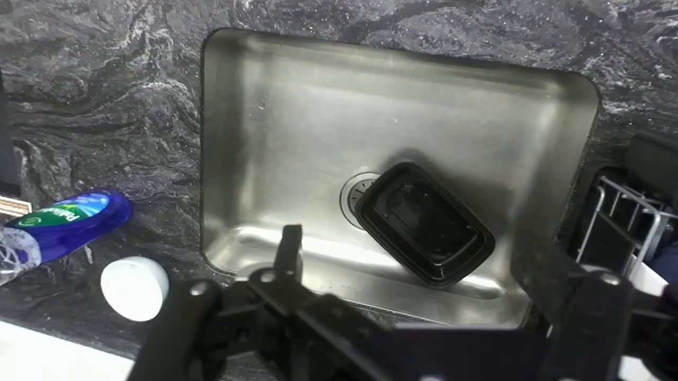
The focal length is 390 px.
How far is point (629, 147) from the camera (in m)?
0.433
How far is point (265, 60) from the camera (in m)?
0.671
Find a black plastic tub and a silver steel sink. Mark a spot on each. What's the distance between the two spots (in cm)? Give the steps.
Black plastic tub: pixel (426, 225), depth: about 70.3 cm
Silver steel sink: pixel (318, 133), depth: about 69.7 cm
Gap across the image: about 25.6 cm
Depth gap = 70.3 - 69.7 = 0.6 cm
Distance = sqrt(gap across the image^2 + depth gap^2) = sqrt(25.6^2 + 0.6^2) = 25.6 cm
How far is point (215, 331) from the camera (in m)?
0.103
